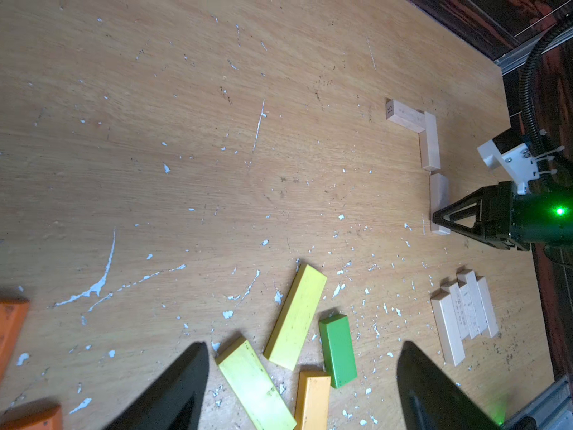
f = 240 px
Estimate the real-world distance between pixel 420,70 and pixel 187,212.
1) 22.3 centimetres 2) 46.2 centimetres 3) 95.6 centimetres 4) 10.8 centimetres
2)

what is distance of pixel 208,207 to the camera
1) 22.5 centimetres 2) 46.4 centimetres 3) 95.7 centimetres
1)

How far is pixel 567,240 from me, looking through this camera?
1) 13.5 centimetres 2) 42.1 centimetres 3) 7.6 centimetres 4) 23.8 centimetres
4)

When you look at this picture and think about how far things are from the camera, which would you say is nearer, pixel 420,70 or pixel 187,212?
1) pixel 420,70 2) pixel 187,212
2)

How much distance separates the camera from pixel 358,388?
1) 19.0 centimetres 2) 26.8 centimetres 3) 53.0 centimetres 4) 37.6 centimetres
2)

